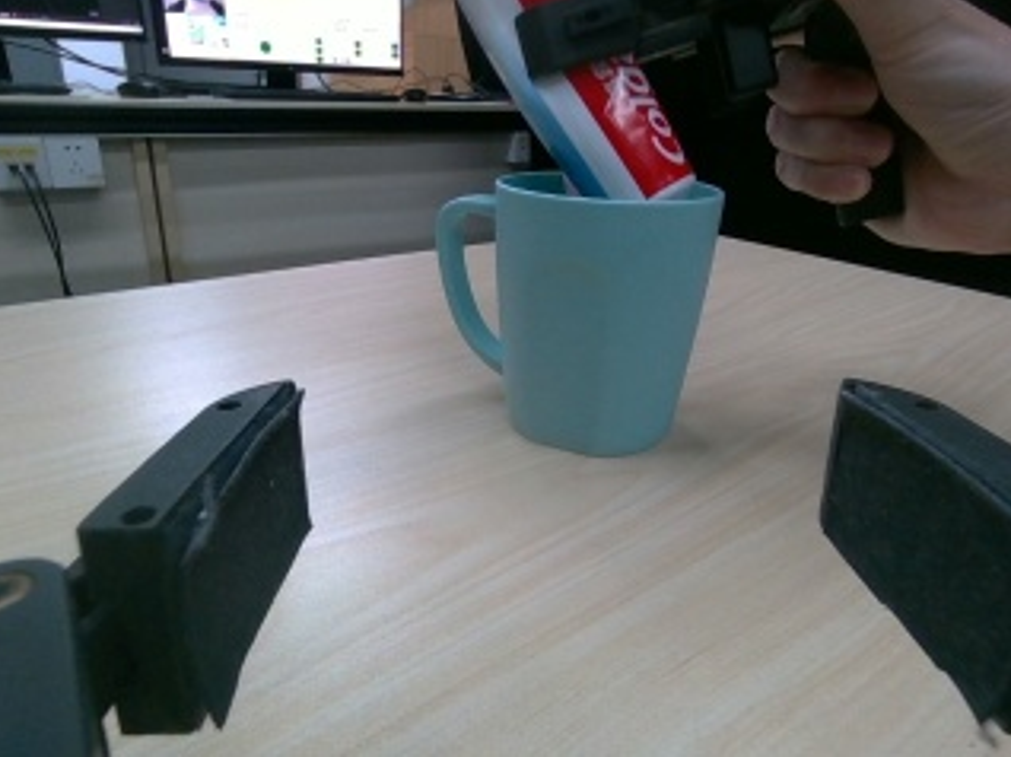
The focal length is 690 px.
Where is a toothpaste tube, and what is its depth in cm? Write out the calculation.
Pixel: (592, 109)
Edges: (528, 122), (628, 55)
Size in pixels = sqrt((628 - 528)**2 + (122 - 55)**2) = 120 px
Physical size ~ 4.3 cm
Distance = focal length * physical size / size in pixels = 690 * 4.3 / 120 = 24.7 cm
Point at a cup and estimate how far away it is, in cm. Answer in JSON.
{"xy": [602, 259], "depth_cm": 23.5}
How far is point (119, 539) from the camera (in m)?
0.06
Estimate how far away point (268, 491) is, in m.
0.09
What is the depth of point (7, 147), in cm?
113.4
